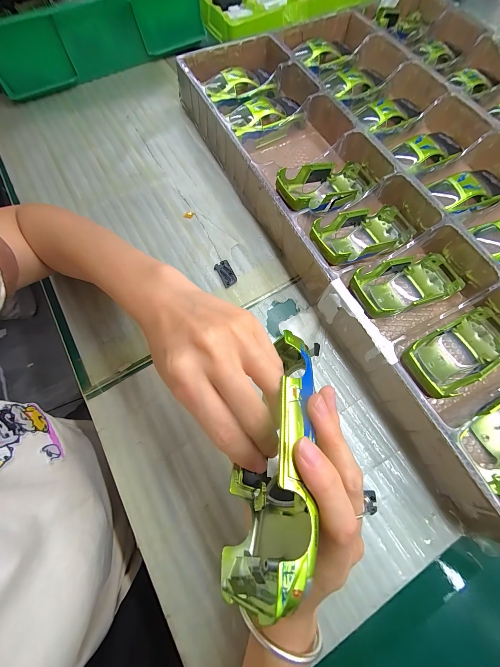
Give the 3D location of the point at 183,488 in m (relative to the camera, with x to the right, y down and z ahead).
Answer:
(-0.060, 0.142, 0.223)

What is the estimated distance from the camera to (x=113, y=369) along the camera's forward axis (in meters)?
0.262

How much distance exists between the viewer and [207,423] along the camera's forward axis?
0.123 meters

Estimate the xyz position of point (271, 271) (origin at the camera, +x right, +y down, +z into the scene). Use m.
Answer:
(0.027, -0.074, 0.297)

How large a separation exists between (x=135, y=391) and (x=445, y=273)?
0.363 meters

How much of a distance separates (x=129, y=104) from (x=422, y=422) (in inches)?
23.05

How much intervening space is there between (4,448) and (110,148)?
16.30 inches

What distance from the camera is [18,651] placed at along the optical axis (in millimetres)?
141

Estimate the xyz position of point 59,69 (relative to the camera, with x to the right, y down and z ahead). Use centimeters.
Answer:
(-30.0, -41.7, 40.2)

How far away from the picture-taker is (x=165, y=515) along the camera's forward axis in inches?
8.47

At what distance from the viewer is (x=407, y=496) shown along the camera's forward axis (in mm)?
210

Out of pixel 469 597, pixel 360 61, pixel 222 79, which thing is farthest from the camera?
pixel 360 61

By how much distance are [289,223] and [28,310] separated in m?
1.326

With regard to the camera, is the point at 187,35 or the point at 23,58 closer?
the point at 23,58

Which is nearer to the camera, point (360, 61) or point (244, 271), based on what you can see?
point (244, 271)

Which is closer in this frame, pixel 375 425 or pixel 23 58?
pixel 375 425

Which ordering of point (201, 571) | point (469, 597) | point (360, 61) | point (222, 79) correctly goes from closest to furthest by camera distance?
point (201, 571), point (469, 597), point (222, 79), point (360, 61)

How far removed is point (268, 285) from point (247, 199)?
125 millimetres

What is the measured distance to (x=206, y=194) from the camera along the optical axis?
0.341 metres

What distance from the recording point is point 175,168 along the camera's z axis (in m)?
0.352

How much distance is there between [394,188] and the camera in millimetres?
291

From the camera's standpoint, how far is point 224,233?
1.036 ft

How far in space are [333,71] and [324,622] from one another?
67.1 cm
